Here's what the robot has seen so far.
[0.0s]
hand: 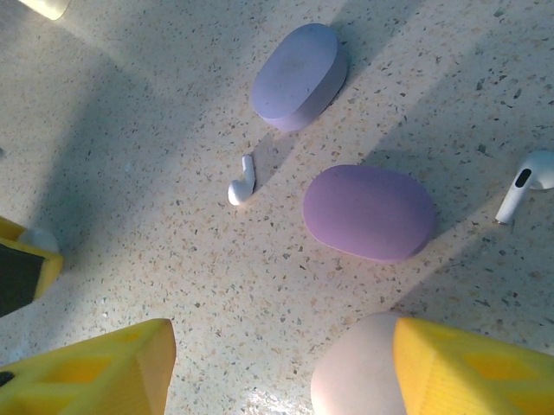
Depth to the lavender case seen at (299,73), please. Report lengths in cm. The lavender case seen at (299,73) appears at a camera distance of 18.0cm.
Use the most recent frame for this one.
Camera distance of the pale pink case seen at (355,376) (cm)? Looking through the camera, the pale pink case seen at (355,376) is about 13.7cm away.
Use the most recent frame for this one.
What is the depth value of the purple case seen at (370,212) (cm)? The purple case seen at (370,212) has a depth from the camera of 14.5cm.
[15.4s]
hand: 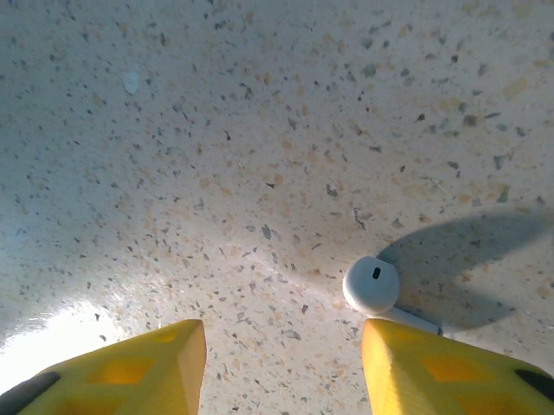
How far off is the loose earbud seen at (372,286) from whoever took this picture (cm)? The estimated depth of the loose earbud seen at (372,286) from the camera is 9.7cm.
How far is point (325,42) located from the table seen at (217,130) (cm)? Measured point to point, point (325,42) and the table seen at (217,130) are 4.3cm apart.
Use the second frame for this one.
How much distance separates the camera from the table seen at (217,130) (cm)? Measured from the camera, the table seen at (217,130) is 11.3cm away.
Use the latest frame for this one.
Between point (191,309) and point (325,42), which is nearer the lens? Weighing point (325,42) against point (191,309) for camera distance, the nearer is point (325,42).
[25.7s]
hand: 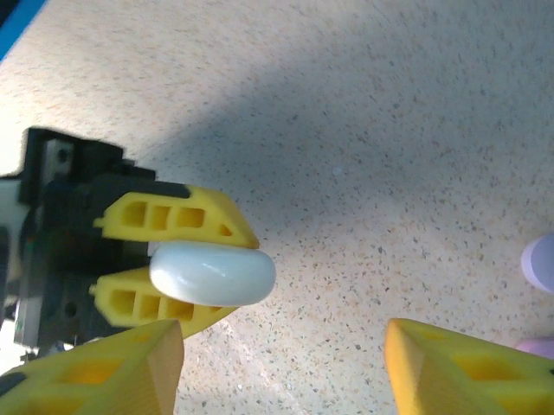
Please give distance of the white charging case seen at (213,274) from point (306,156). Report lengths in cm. The actual distance between the white charging case seen at (213,274) and point (306,156) is close to 18.9cm.
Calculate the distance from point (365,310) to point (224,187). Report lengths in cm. Point (224,187) lies at a distance from point (365,310) of about 16.1cm.
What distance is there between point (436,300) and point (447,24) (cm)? The distance of point (436,300) from point (447,24) is about 22.1cm.
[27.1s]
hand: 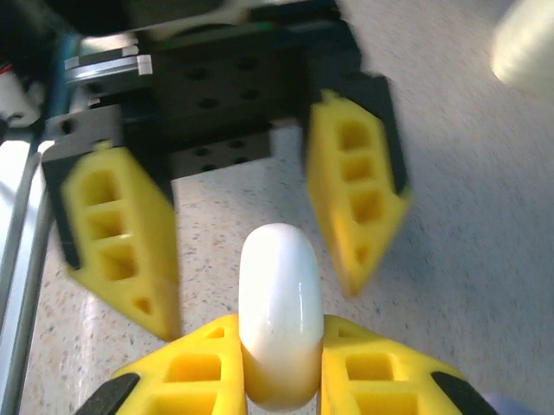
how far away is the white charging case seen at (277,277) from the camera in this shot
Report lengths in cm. Looking through the camera, the white charging case seen at (277,277) is about 7.7cm away.
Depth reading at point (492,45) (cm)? In camera coordinates, point (492,45) has a depth of 43.8cm.
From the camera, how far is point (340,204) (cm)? The distance between the lens and point (340,204) is 10.7cm.
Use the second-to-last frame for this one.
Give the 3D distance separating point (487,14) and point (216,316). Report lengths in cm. The real-world distance between point (487,14) and point (216,316) is approximately 30.4cm.
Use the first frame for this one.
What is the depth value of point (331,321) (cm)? The z-distance from the camera to point (331,321) is 17.3cm.
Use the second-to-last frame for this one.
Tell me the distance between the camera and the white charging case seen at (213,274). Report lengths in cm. The camera is separated from the white charging case seen at (213,274) by 12.3cm.
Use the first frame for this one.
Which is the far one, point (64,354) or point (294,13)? Of the pair point (64,354) and point (294,13), the one farther out is point (294,13).
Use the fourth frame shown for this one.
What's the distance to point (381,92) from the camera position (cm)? The z-distance from the camera to point (381,92) is 11.4cm.
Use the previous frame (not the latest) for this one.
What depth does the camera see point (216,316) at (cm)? Relative to the camera, point (216,316) sits at a depth of 14.0cm.
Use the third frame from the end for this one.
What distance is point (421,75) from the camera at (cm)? The depth at point (421,75) is 8.7cm.
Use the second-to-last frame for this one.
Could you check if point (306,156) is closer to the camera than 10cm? No
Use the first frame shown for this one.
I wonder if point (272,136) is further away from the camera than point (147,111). No
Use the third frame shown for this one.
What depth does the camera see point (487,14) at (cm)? The photo places point (487,14) at a depth of 26.6cm.
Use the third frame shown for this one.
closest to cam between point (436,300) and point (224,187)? Between point (224,187) and point (436,300), the nearer to the camera turns out to be point (436,300).
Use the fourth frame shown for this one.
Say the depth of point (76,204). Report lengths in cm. The depth at point (76,204) is 10.2cm.
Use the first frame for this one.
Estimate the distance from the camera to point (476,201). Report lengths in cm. Point (476,201) lies at roughly 15.0cm from the camera.
